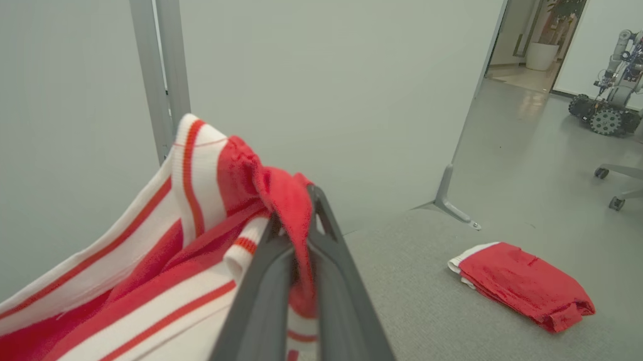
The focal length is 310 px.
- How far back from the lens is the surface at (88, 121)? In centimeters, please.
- It's 43.7 cm away.
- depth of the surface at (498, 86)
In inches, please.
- It's roughly 125.2 in from the lens.
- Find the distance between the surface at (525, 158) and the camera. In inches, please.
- It's roughly 70.5 in from the lens.
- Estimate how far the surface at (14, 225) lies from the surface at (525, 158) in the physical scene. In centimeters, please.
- Approximately 212.2 cm.
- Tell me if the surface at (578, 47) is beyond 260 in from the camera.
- no
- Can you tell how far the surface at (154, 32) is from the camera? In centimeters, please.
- It's roughly 43.4 cm from the lens.
